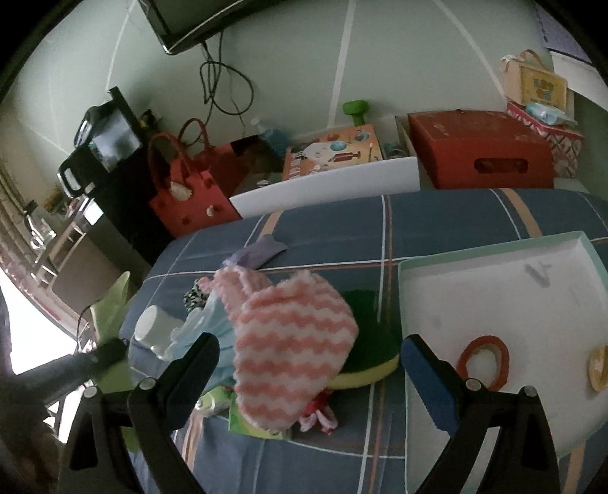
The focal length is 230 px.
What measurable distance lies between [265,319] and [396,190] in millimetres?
360

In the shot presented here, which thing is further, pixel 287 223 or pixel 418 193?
pixel 287 223

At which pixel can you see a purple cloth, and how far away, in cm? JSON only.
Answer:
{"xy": [262, 250], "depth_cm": 35.4}

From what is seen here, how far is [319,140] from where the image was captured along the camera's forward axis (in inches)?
20.36

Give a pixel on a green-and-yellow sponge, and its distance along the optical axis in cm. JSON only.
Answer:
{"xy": [364, 365], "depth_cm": 16.2}

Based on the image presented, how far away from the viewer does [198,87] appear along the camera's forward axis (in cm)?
52.9

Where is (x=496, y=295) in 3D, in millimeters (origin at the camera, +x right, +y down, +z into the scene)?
(200, 29, 188)

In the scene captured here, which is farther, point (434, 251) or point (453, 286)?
point (434, 251)

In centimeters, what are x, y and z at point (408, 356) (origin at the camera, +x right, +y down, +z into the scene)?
(4.7, 4.1, 9.7)

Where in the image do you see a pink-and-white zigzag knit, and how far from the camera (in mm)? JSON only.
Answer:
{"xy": [293, 342], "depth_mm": 147}

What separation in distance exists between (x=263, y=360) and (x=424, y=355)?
0.320 feet

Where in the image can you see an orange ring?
(482, 361)

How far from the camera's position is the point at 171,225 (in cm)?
61.6

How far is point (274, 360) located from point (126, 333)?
1.446ft

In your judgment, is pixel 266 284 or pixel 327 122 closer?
pixel 266 284

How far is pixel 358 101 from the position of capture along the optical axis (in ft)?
1.620

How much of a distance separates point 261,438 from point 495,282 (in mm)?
298

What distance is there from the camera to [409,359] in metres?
0.096

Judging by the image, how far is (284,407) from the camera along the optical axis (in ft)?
0.443

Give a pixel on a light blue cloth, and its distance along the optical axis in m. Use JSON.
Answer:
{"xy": [205, 323], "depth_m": 0.166}

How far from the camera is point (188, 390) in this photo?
7.3 centimetres

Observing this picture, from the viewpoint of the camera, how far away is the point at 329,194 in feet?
1.420

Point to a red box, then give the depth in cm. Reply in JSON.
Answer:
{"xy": [478, 152], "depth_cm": 33.0}
